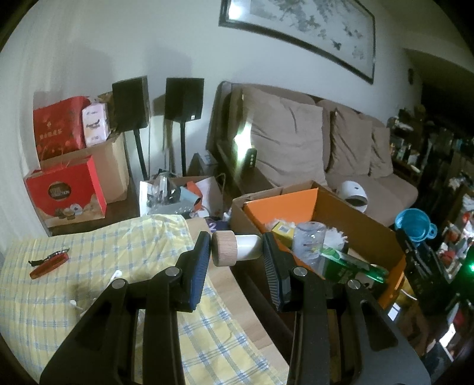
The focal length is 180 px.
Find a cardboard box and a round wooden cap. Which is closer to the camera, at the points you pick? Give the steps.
Cardboard box: pixel (374, 241), depth ≈ 31.5 cm
Round wooden cap: pixel (222, 241), depth ≈ 11.1 cm
Compare the depths: 11.1 < 31.5
Answer: round wooden cap
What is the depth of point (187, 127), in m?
1.023
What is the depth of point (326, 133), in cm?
108.4
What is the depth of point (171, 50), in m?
0.741
